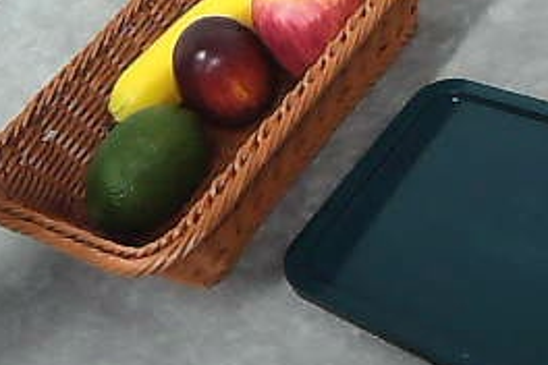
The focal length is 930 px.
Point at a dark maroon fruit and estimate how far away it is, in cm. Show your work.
Location: (223, 67)
Edges: (223, 17), (223, 127)
Span in pixels = 127 - 17 = 110 px
True span ~ 6.5 cm
Distance = focal length * true span / span in pixels = 930 * 6.5 / 110 = 55.0 cm
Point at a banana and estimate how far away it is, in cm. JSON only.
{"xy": [146, 81], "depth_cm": 57.8}
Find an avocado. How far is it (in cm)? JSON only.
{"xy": [150, 166], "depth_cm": 51.6}
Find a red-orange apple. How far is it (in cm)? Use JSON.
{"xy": [306, 11], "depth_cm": 53.8}
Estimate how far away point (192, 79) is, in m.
0.55
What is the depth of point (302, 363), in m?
0.46
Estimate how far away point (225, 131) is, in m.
0.58
